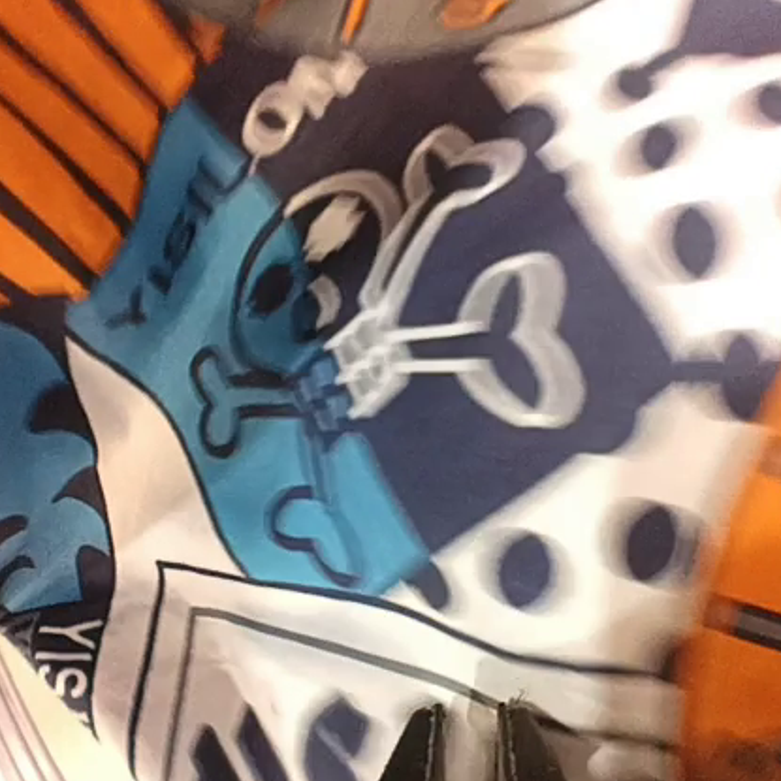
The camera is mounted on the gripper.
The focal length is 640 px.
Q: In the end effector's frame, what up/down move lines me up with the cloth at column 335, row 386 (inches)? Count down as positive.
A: -1.5
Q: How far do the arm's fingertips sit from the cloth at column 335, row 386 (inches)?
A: 2.7
